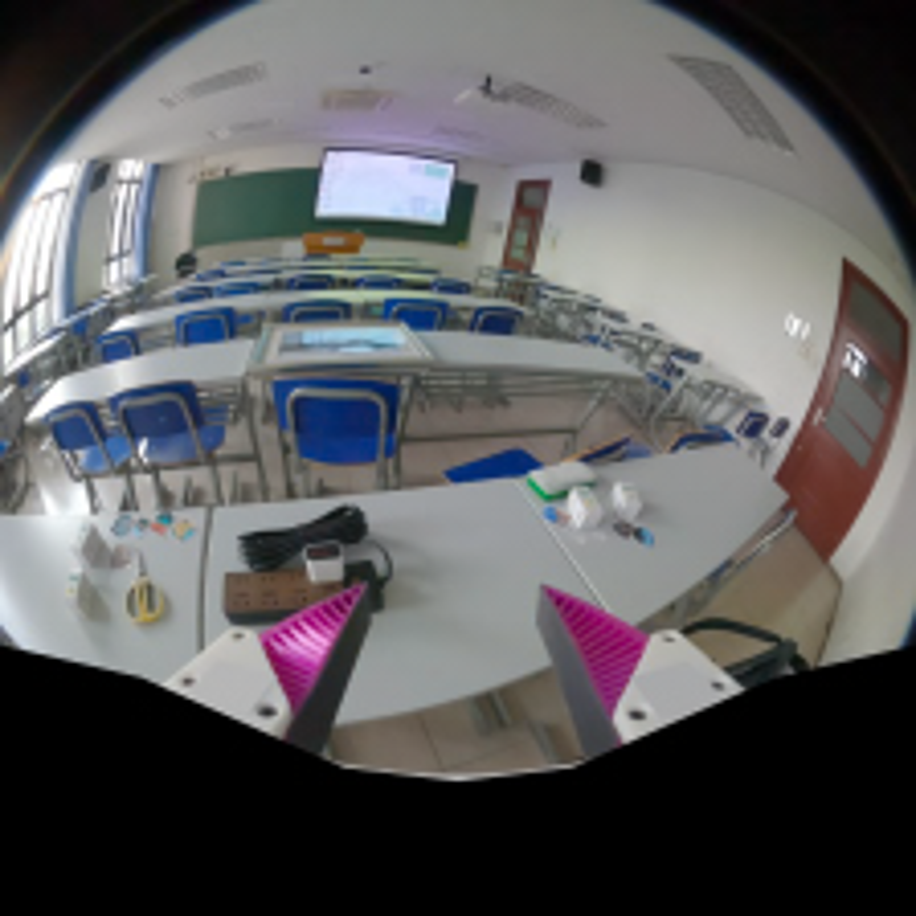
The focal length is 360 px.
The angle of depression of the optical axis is 35°.
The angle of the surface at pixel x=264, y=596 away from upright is 87°.
